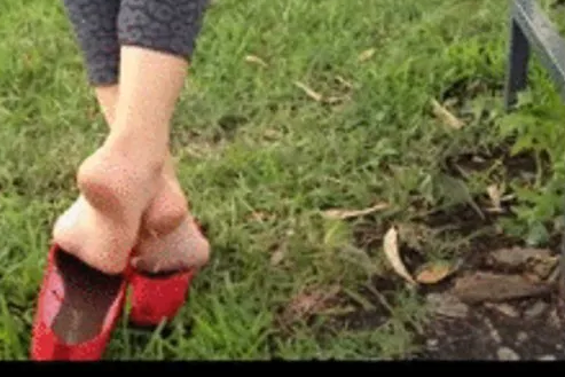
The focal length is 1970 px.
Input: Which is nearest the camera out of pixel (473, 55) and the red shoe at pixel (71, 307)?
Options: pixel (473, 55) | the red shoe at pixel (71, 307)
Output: the red shoe at pixel (71, 307)
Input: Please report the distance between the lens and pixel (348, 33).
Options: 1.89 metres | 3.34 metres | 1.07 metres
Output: 3.34 metres
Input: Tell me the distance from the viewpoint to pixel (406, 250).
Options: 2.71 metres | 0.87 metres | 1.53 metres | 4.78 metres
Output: 2.71 metres
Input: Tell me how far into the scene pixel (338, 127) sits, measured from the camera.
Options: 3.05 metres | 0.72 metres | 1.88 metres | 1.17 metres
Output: 3.05 metres
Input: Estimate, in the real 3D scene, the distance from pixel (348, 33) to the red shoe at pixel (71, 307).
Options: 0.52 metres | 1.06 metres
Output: 1.06 metres
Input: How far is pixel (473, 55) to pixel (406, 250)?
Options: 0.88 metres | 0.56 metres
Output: 0.56 metres
